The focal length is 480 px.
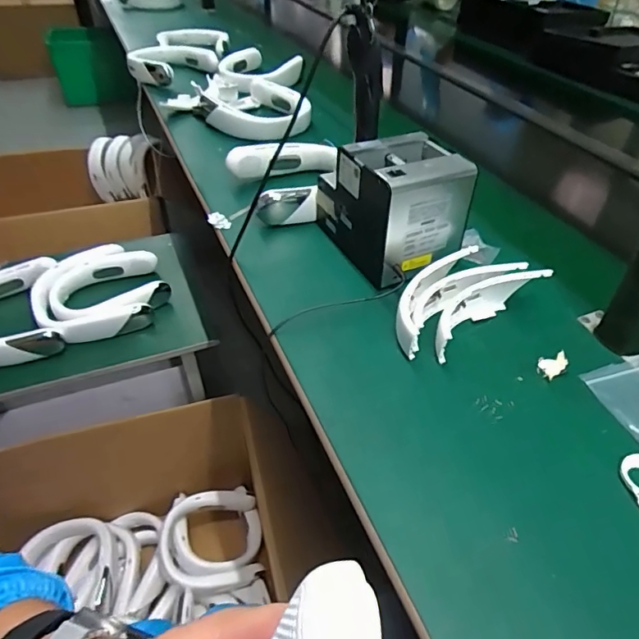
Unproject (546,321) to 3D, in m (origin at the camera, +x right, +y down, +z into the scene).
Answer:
(0.278, 0.003, 0.572)

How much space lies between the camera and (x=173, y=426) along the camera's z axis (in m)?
0.983

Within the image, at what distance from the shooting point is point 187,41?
142.7 cm

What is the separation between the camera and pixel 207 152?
925mm

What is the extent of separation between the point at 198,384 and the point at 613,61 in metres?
1.417

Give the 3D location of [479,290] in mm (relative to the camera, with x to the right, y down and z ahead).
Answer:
(194, -35, 571)

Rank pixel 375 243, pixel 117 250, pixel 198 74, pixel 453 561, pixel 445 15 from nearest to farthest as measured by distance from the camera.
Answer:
pixel 453 561, pixel 375 243, pixel 117 250, pixel 198 74, pixel 445 15

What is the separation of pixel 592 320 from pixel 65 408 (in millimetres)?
1283

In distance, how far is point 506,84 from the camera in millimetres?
1643

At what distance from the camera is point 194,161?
89.8 cm

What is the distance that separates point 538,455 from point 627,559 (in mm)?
101

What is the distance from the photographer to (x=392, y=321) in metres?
0.554

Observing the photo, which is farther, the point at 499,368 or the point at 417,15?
the point at 417,15

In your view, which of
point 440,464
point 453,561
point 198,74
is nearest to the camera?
point 453,561

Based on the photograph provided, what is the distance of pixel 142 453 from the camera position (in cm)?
100.5

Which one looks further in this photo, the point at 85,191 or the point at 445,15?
the point at 445,15

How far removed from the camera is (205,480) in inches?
44.18

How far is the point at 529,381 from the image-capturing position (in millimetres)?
503

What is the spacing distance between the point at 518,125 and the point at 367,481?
93.48 inches

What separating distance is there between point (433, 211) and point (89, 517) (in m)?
0.968

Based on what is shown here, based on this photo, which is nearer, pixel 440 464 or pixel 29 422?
pixel 440 464

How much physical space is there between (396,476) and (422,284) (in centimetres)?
23.0

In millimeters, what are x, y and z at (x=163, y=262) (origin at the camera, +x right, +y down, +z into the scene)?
(-339, -125, 1077)
